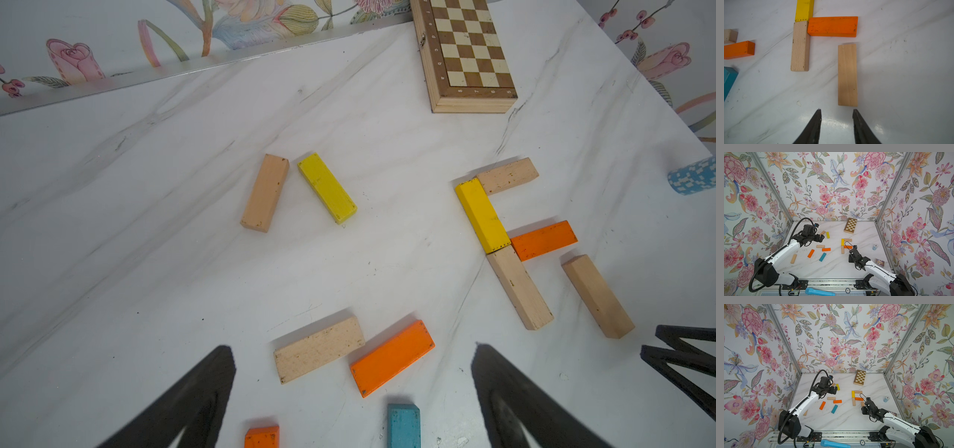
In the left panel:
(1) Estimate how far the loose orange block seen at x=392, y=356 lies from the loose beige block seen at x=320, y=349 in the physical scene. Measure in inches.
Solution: 2.9 in
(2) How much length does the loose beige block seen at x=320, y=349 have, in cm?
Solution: 8.8 cm
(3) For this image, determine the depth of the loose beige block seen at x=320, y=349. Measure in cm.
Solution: 25.2 cm
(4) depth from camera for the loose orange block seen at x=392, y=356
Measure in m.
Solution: 0.257 m
